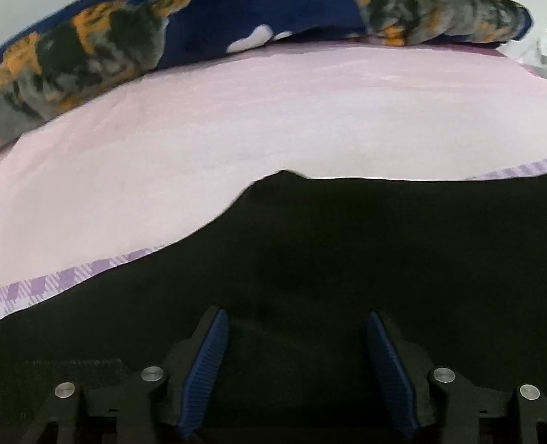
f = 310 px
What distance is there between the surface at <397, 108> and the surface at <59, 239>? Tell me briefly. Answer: About 11.4 inches apart.
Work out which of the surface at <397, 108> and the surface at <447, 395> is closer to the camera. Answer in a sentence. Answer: The surface at <447, 395> is closer to the camera.
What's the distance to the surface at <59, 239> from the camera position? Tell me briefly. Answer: 6.9 inches.
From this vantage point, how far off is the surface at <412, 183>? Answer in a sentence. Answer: The camera is 6.5 inches from the surface at <412, 183>.
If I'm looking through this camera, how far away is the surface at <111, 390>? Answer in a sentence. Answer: Its depth is about 2.8 inches.
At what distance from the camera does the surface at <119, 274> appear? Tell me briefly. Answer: 5.4 inches, roughly.
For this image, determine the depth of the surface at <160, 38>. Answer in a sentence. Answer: The depth is 10.0 inches.
